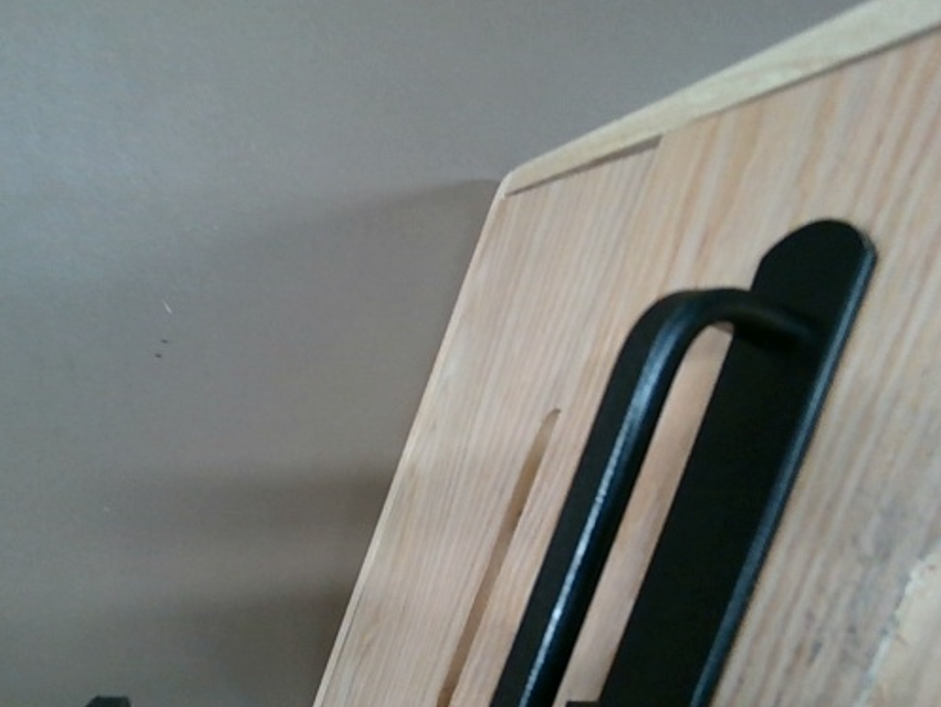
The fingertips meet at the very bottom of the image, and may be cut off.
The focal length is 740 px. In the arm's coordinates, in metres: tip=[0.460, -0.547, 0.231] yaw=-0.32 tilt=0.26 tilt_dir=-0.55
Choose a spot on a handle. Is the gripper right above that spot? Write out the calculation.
Handle: pixel (601, 522)
Going straight down, the gripper lands at: (261, 448)
Offset right in the image ≈ 0.044 m
Offset up in the image ≈ 0.042 m (as if seen from straight overhead; perspective puts the point's pixel below the landing spot)
Image right, in the arm's axes = (cos(yaw), sin(yaw)) = (cos(-0.32), sin(-0.32)) = (0.949, -0.315)
Image up, in the arm's axes = (-sin(yaw), cos(yaw)) = (0.315, 0.949)
Move = offset right * image right + offset up * image up = 0.044 * (0.949, -0.315) + 0.042 * (0.315, 0.949) = (0.055, 0.026) m
Target = tip + move = (0.460, -0.547) + (0.055, 0.026) = (0.515, -0.521) m
Length of the move = sqrt(0.055^2 + 0.026^2) = 0.061 m
Lined up (within 0.02 m)? 0.061 >= 0.02, so no
